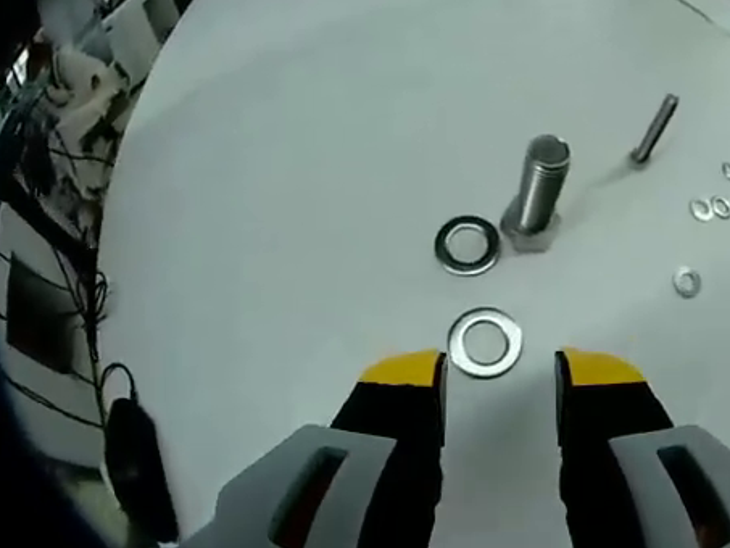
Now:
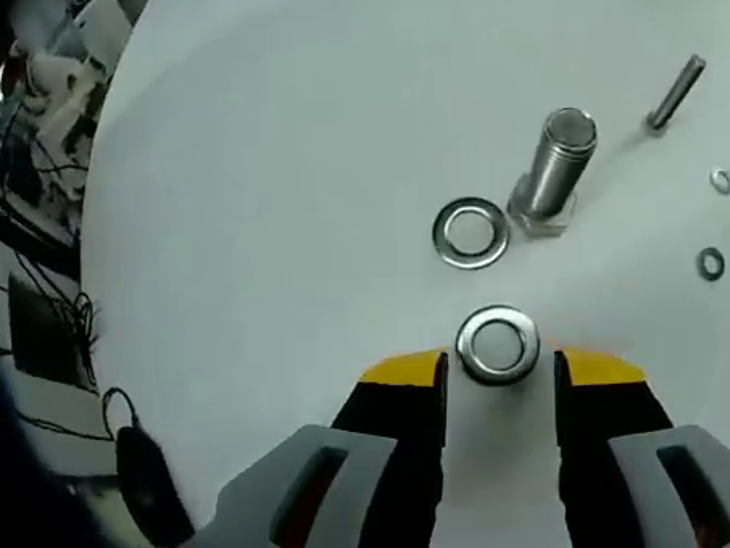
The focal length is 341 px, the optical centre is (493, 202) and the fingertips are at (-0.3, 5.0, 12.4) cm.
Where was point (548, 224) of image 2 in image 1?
[535, 240]
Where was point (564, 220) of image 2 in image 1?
[549, 237]
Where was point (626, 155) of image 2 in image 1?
[610, 186]
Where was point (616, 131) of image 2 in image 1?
[601, 165]
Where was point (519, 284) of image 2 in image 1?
[508, 292]
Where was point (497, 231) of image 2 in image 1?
[490, 245]
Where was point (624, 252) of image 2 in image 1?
[604, 269]
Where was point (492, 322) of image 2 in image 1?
[480, 323]
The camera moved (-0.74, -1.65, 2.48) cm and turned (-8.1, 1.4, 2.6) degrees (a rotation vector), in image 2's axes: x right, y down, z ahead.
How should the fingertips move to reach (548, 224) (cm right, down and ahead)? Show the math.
Match in image 1: (535, 240)
Lens distortion: small
With the camera's turn undone = (535, 240) rotated by (8.1, -1.4, -2.6) degrees = (527, 190)
Shift in y = 190 - 224 = -34 px
Pixels from centre = 190 - 202 = -12 px
Depth = (focal length * move down - pixels from centre * move ahead) / shift = (341 * (-1.65) - (-12) * 2.48) / (-34) = (-562.65 - (-29.76)) / (-34) = -532.89 / (-34) = 15.7 cm
Right of the camera = (x - centre x) * depth / focal length = (548 - 493) * 15.7 / 341 = 2.5 cm
Down from the camera = (y - centre y) * depth / focal length = (224 - 202) * 15.7 / 341 = 1.0 cm
Offset = (right, down, depth) - fingertips = (2.5, 1.0, 15.7) - (-0.3, 5.0, 12.4) = (2.8, -4.0, 3.3) cm
Is that point where the fingertips would close? no
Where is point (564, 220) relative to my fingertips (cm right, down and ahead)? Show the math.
Match in image 1: (549, 237)
Lens distortion: small
With the camera's turn undone = (549, 237) rotated by (8.1, -1.4, -2.6) degrees = (541, 186)
Shift in y = 186 - 220 = -34 px
Pixels from centre = 186 - 202 = -16 px
Depth = (focal length * move down - pixels from centre * move ahead) / shift = (341 * (-1.65) - (-16) * 2.48) / (-34) = (-562.65 - (-39.68)) / (-34) = -522.97 / (-34) = 15.4 cm
Right of the camera = (x - centre x) * depth / focal length = (564 - 493) * 15.4 / 341 = 3.2 cm
Down from the camera = (y - centre y) * depth / focal length = (220 - 202) * 15.4 / 341 = 0.8 cm
Offset = (right, down, depth) - fingertips = (3.2, 0.8, 15.4) - (-0.3, 5.0, 12.4) = (3.5, -4.2, 3.0) cm
Is that point where the fingertips would close? no
